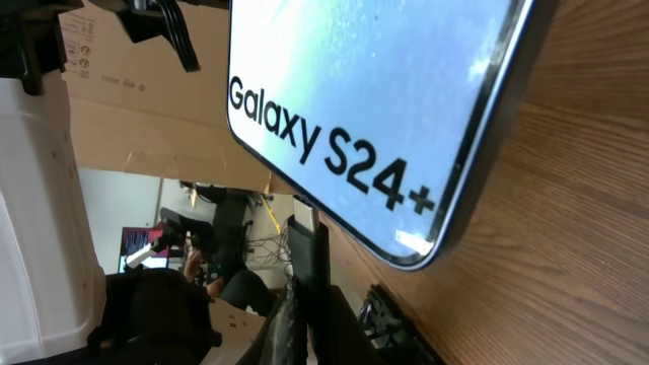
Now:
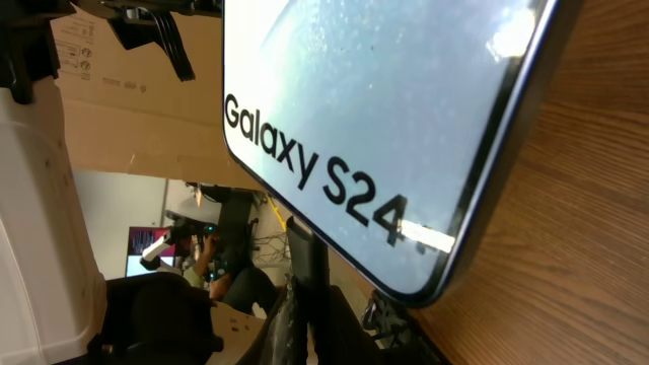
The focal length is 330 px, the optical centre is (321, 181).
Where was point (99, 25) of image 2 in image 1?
[99, 23]
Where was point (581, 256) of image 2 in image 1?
[573, 256]
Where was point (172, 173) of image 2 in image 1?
[169, 172]
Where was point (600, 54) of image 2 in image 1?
[593, 59]
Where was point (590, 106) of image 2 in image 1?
[583, 110]
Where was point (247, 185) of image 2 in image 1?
[244, 185]
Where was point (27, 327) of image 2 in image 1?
[27, 319]
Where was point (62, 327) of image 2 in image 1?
[62, 320]
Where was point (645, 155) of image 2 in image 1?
[635, 158]
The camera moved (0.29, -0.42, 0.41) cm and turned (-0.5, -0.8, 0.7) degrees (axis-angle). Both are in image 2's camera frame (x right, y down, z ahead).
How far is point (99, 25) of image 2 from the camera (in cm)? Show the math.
Same point in image 1: (99, 23)
Lens distortion: small
With the camera's turn undone = (99, 23) rotated by (0.5, 0.8, -0.7) degrees = (103, 24)
Shift in x = 103 - 99 = 4 px, too small to triangulate
Estimated depth ≈ 60.2 cm
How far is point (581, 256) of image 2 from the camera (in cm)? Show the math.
Same point in image 1: (573, 256)
Lens distortion: small
With the camera's turn undone = (573, 256) rotated by (0.5, 0.8, -0.7) degrees = (581, 251)
Shift in y = 251 - 256 = -5 px, too small to triangulate
Estimated depth ≈ 33.4 cm
